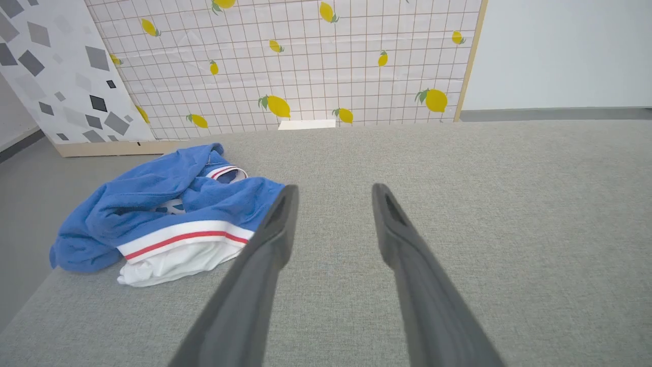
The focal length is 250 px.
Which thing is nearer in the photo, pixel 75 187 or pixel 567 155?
pixel 567 155

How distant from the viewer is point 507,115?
962mm

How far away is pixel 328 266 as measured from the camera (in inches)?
8.94

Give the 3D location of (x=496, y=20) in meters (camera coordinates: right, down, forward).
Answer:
(0.532, -0.475, 0.754)

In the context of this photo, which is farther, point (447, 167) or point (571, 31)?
point (571, 31)

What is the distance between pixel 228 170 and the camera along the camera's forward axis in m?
0.311

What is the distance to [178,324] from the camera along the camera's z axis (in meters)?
0.202

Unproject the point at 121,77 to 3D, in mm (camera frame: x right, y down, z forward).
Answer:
(-688, -327, 830)

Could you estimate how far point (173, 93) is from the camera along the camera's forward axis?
2.830 feet

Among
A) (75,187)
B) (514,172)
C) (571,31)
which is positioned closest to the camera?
(514,172)

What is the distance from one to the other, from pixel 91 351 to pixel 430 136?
1.474 feet

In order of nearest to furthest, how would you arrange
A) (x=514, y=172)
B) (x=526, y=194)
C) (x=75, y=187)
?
(x=526, y=194) → (x=514, y=172) → (x=75, y=187)

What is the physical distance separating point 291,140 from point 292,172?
0.092m

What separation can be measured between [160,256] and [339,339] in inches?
6.64

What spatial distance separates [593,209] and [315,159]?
32.0 centimetres

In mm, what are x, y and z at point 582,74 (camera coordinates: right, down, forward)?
(918, -354, 843)

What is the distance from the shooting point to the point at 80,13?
2.313 feet

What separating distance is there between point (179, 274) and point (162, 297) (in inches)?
0.89

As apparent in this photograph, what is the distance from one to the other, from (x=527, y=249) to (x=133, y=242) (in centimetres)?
35.5

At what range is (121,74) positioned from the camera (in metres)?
0.824

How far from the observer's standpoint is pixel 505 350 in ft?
0.542

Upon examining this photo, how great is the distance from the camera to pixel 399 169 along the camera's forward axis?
0.324 m

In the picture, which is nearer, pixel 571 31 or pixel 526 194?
pixel 526 194
